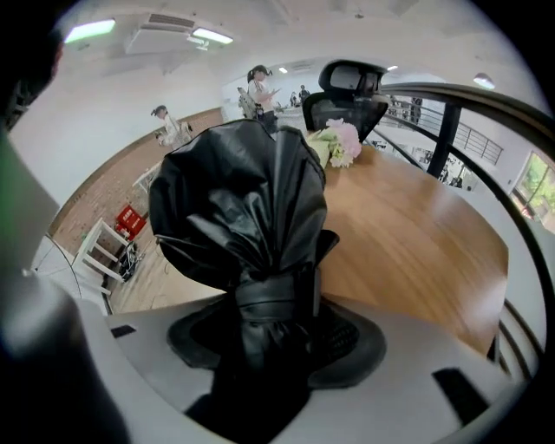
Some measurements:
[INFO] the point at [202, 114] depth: 2.84 m
